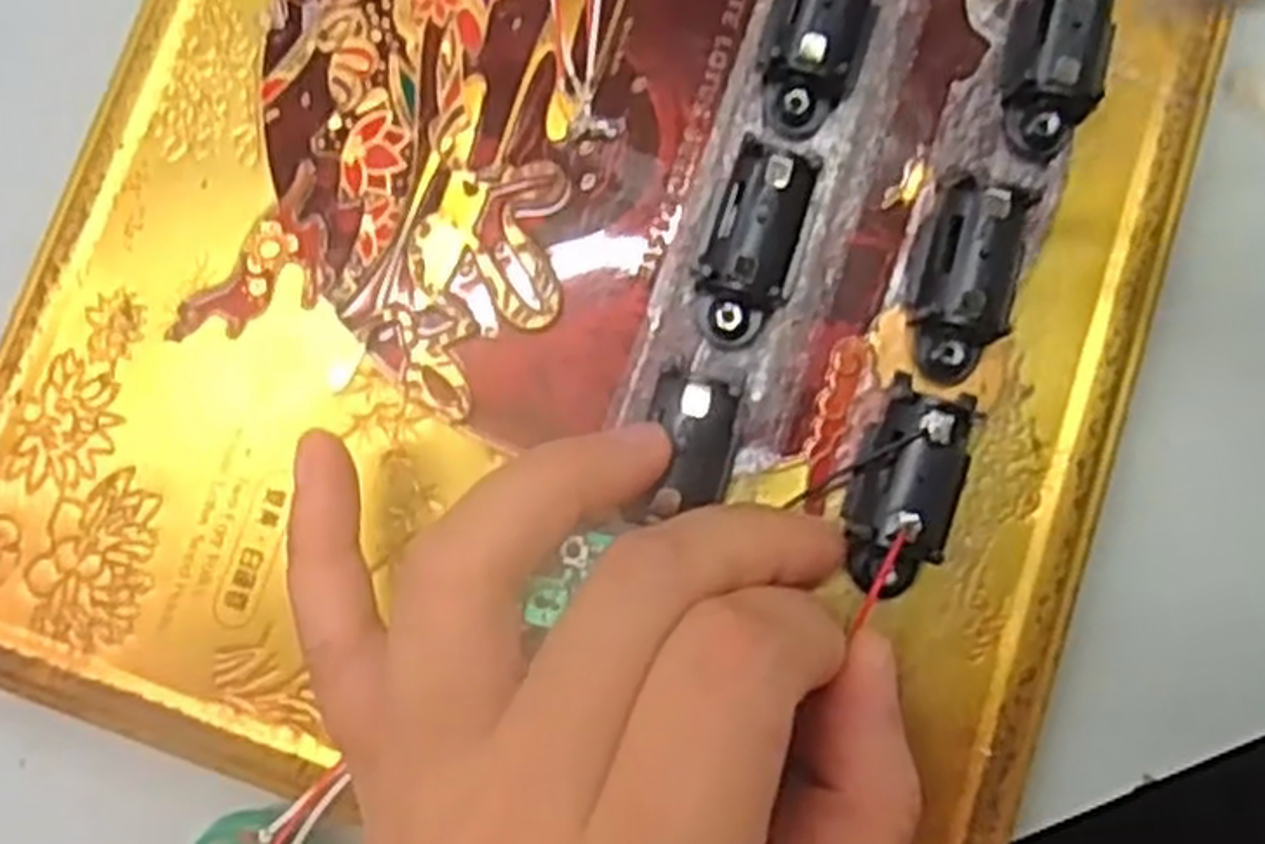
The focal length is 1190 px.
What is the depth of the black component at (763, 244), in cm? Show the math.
Edges: (786, 151), (717, 347)
True size ~ 3.6 cm
Size in pixels = sqrt((786 - 717)**2 + (347 - 151)**2) = 208 px
Depth = focal length * true size / size in pixels = 1190 * 3.6 / 208 = 20.6 cm
